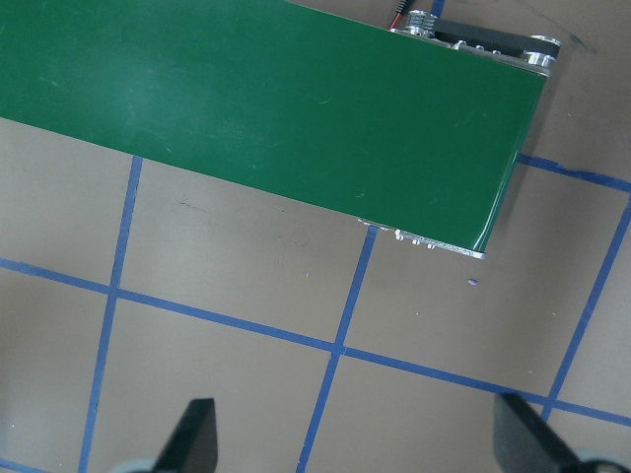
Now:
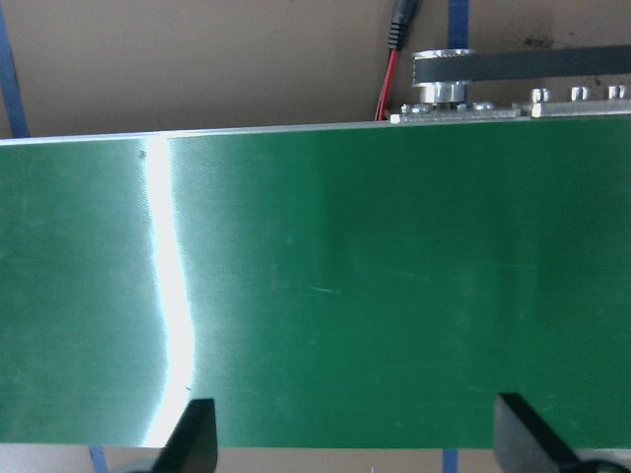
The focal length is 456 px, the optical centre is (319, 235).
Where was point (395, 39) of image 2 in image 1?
[401, 8]
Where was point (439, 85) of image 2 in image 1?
[418, 29]
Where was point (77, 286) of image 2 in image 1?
[196, 67]
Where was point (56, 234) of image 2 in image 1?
[197, 33]
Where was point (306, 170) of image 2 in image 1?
[342, 41]
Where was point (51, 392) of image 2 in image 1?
[154, 126]
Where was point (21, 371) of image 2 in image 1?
[141, 107]
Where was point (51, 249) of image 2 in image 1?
[190, 41]
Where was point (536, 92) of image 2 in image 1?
[461, 41]
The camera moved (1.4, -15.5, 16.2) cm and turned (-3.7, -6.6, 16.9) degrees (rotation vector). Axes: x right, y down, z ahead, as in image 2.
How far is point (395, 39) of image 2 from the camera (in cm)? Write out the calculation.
In image 1: (401, 8)
Lens distortion: small
Corrected for the turn = (401, 8) rotated by (3.7, 6.6, -16.9) degrees = (381, -58)
Parallax in y = -58 - 39 = -97 px
Pixels from centre = -58 - 235 = -293 px
Depth = (focal length * move down - pixels from centre * move ahead) / parallax = (456 * (-15.5) - (-293) * 16.2) / (-97) = (-7068 - (-4746.6)) / (-97) = -2321.4 / (-97) = 23.9 cm
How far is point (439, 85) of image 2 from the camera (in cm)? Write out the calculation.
In image 1: (418, 29)
Lens distortion: small
Corrected for the turn = (418, 29) rotated by (3.7, 6.6, -16.9) degrees = (405, -42)
Parallax in y = -42 - 85 = -127 px
Pixels from centre = -42 - 235 = -277 px
Depth = (focal length * move down - pixels from centre * move ahead) / parallax = (456 * (-15.5) - (-277) * 16.2) / (-127) = (-7068 - (-4487.4)) / (-127) = -2580.6 / (-127) = 20.3 cm
